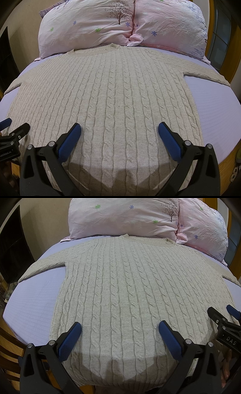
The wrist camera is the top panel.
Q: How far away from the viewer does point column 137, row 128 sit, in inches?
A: Estimated at 4.2 inches.
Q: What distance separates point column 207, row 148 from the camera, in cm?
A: 5.6 centimeters or so.
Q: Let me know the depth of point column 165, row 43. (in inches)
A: The depth is 13.4 inches.
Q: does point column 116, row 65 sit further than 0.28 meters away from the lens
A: nope
